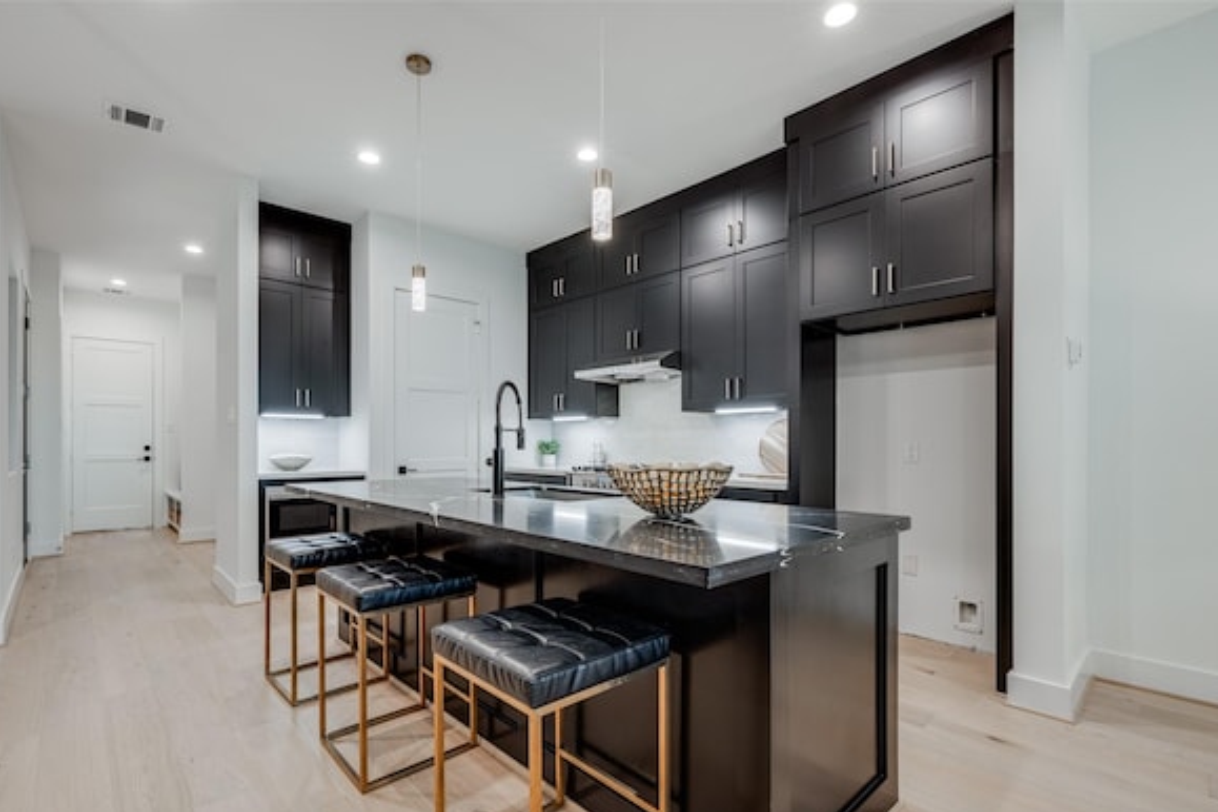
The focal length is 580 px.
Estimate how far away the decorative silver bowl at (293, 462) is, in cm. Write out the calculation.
Edge pixels: (269, 461), (311, 461)
Physical span ≈ 33.2 cm
Span in the image = 311 − 269 = 42 px
Distance from the camera = focal length × physical span / span in the image = 580 × 33.2 / 42 = 458.5 cm
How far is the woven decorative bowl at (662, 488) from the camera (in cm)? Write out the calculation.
Edge pixels: (607, 472), (732, 472)
Physical span ≈ 34.5 cm
Span in the image = 732 − 607 = 125 px
Distance from the camera = focal length × physical span / span in the image = 580 × 34.5 / 125 = 160.1 cm
